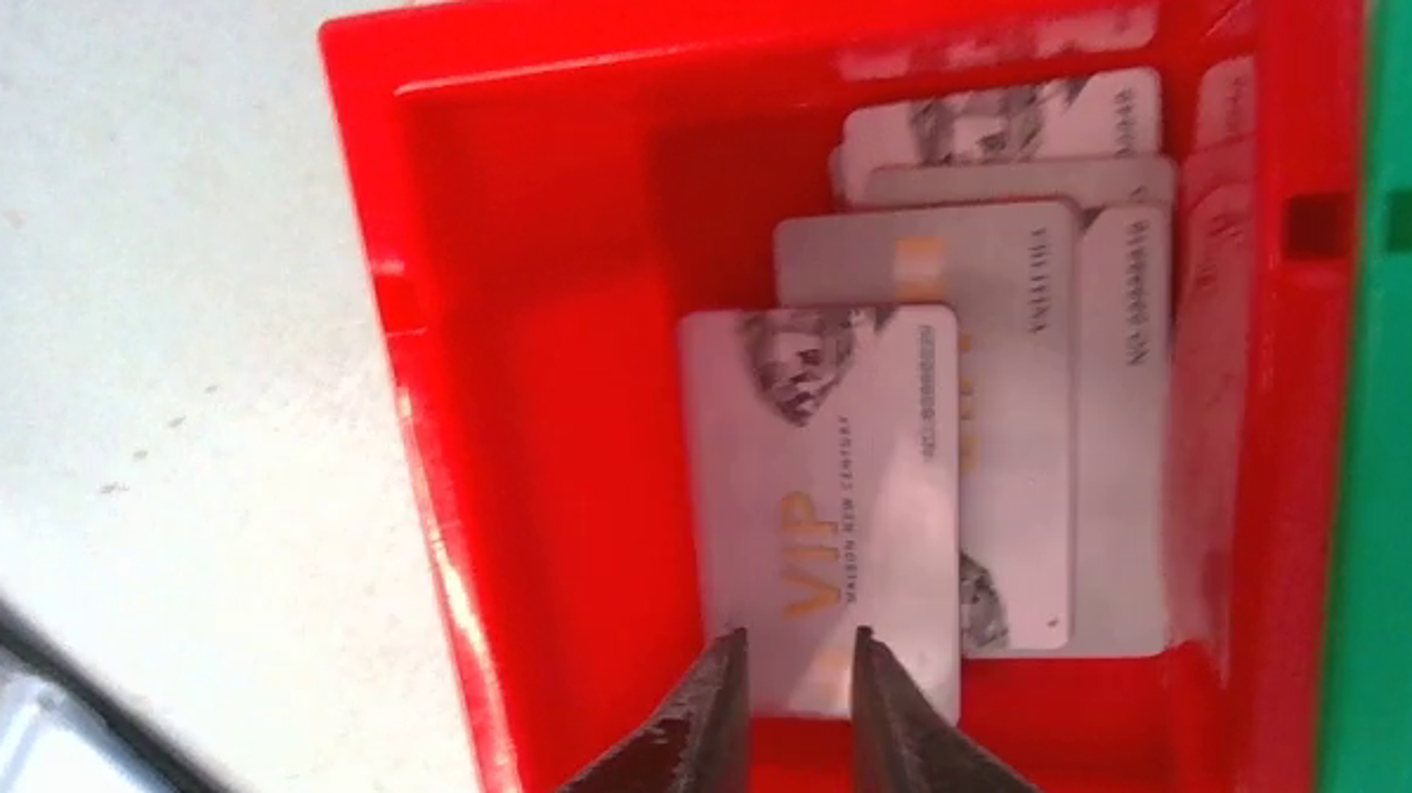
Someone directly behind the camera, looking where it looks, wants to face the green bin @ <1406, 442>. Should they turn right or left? right
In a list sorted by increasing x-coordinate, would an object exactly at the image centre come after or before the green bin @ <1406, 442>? before
